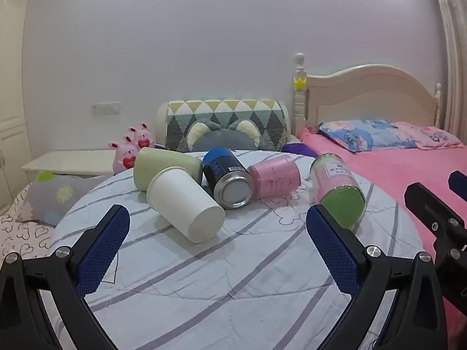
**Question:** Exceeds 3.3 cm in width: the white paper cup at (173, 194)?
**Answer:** Yes

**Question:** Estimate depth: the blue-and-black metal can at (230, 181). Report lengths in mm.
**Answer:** 289 mm

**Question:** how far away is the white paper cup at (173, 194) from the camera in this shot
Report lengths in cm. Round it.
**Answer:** 24 cm

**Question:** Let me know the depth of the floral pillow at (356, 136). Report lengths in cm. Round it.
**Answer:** 99 cm

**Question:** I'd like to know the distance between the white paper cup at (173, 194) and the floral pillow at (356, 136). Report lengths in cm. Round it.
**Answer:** 111 cm

